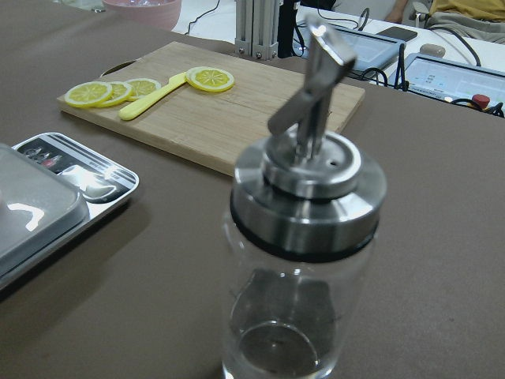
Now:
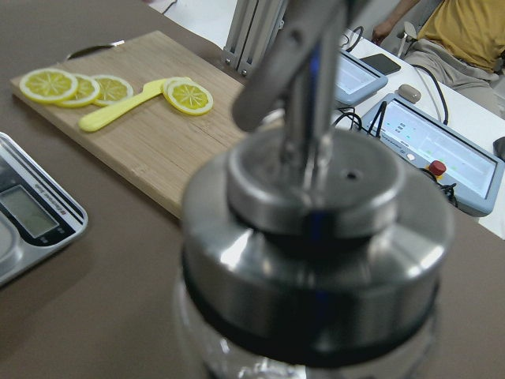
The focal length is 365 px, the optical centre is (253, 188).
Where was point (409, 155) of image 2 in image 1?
[446, 98]
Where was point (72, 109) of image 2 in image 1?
[111, 107]
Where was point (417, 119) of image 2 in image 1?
[446, 68]
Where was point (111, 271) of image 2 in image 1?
[168, 220]
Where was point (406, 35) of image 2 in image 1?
[419, 15]
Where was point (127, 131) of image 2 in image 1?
[161, 114]
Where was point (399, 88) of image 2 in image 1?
[420, 48]
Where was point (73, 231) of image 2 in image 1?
[128, 189]
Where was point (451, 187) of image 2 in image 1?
[498, 106]
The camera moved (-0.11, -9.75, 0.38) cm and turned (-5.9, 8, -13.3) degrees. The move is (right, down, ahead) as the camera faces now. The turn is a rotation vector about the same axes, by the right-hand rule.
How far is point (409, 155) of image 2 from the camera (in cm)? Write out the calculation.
Match in image 1: (446, 98)
Lens distortion: small
With the camera's turn undone = (446, 98) rotated by (5.9, -8, 13.3) degrees = (408, 104)
Parallax in y = 104 - 155 = -51 px
Pixels from centre = 104 - 188 = -84 px
Depth = (focal length * move down - pixels from centre * move ahead) / parallax = (365 * (-9.75) - (-84) * 0.38) / (-51) = (-3558.75 - (-31.92)) / (-51) = -3526.83 / (-51) = 69.2 cm
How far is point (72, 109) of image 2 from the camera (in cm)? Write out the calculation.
Match in image 1: (111, 107)
Lens distortion: small
With the camera's turn undone = (111, 107) rotated by (5.9, -8, 13.3) degrees = (73, 20)
Parallax in y = 20 - 109 = -89 px
Pixels from centre = 20 - 188 = -168 px
Depth = (focal length * move down - pixels from centre * move ahead) / parallax = (365 * (-9.75) - (-168) * 0.38) / (-89) = (-3558.75 - (-63.84)) / (-89) = -3494.91 / (-89) = 39.3 cm
